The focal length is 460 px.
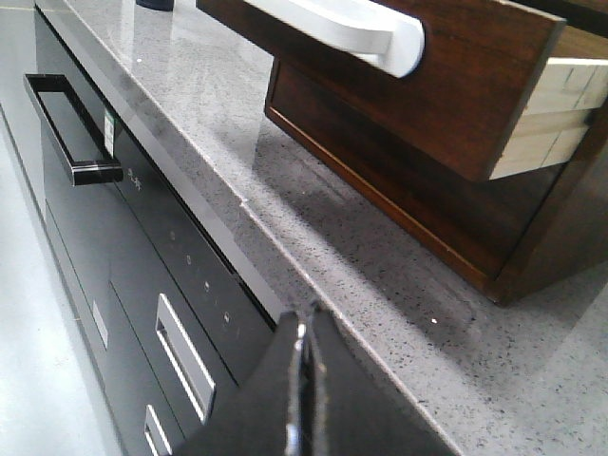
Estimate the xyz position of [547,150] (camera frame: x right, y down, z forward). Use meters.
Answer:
(0.131, -0.037, 0.257)

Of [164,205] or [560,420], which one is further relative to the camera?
[164,205]

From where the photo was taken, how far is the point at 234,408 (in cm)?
7.4

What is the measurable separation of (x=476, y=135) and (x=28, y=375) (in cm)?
127.9

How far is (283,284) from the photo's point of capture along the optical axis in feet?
1.140

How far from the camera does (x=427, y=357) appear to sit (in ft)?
0.922

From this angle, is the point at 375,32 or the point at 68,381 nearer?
the point at 375,32

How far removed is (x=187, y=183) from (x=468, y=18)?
329 mm

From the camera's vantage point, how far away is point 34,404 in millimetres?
1096

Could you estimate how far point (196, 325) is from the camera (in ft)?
1.766

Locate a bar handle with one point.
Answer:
(66, 129)

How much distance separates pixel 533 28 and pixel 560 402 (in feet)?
0.692

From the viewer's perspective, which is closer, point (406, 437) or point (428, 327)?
point (406, 437)

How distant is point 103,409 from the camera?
1118 mm

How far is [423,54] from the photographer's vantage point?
240 millimetres

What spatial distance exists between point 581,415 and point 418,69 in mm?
218

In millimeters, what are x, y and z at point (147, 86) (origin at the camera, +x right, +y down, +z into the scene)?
(-185, -152, 542)

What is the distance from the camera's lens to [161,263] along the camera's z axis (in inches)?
23.77
